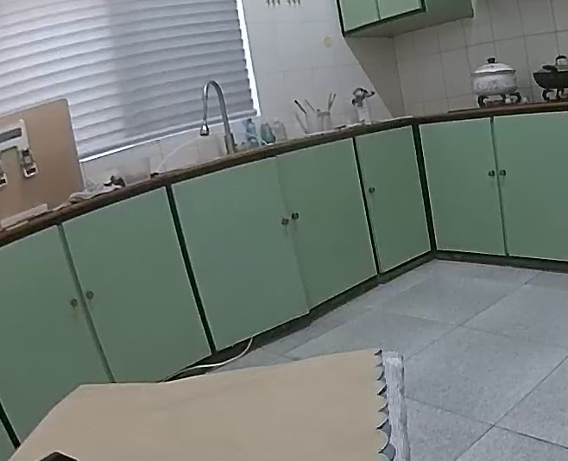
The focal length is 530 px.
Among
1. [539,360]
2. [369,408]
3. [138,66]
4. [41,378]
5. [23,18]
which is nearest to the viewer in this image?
[369,408]

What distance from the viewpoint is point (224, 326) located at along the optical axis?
6.901ft

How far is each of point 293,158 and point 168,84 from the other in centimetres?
79.2

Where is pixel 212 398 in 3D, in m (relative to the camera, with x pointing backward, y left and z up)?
(-0.691, 0.102, -0.221)

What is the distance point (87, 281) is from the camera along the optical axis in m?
1.799

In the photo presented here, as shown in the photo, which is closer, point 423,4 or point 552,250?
point 552,250

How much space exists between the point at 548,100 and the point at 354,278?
1.288m

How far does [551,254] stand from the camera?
2.224 m

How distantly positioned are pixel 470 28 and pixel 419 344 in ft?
6.580

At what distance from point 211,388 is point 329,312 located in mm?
1723

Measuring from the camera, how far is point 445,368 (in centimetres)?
161.4

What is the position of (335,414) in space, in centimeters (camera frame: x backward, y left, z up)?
(-56.5, -5.4, -20.4)

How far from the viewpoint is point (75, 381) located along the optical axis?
5.769 ft

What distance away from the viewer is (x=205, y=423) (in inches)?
24.69

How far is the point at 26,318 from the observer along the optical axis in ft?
5.467

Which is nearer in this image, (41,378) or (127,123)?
(41,378)

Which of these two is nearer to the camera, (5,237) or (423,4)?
(5,237)

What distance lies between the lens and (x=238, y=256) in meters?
2.135

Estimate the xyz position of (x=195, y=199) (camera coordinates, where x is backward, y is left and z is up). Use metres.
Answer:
(-2.027, 0.342, 0.123)

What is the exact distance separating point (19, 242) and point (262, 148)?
1.038 meters

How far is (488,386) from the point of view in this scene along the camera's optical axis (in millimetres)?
1435

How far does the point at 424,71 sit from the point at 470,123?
36.68 inches

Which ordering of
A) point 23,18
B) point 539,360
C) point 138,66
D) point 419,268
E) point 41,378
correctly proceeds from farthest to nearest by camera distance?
1. point 419,268
2. point 138,66
3. point 23,18
4. point 41,378
5. point 539,360
